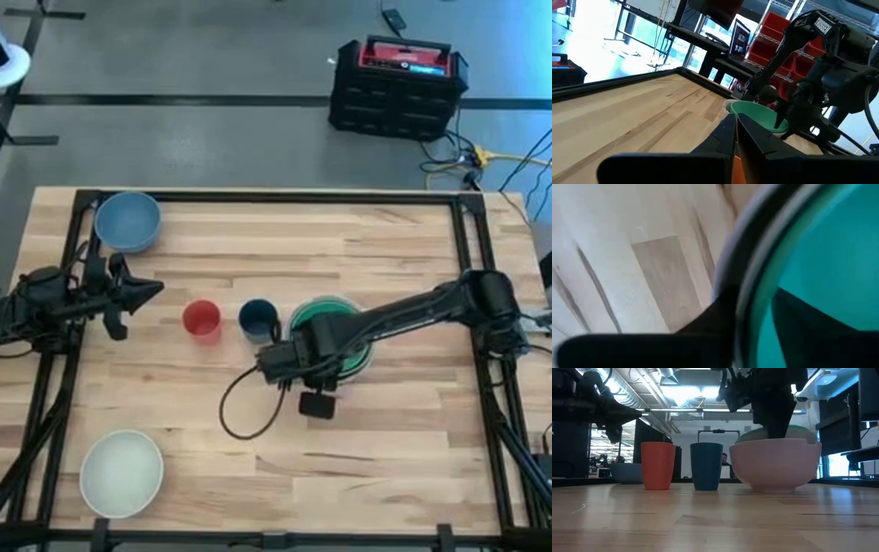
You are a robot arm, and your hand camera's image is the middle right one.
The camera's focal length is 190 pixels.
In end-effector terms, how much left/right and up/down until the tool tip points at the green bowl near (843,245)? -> 65 millimeters right, 20 millimeters up.
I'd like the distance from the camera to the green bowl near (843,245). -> 135 millimeters.
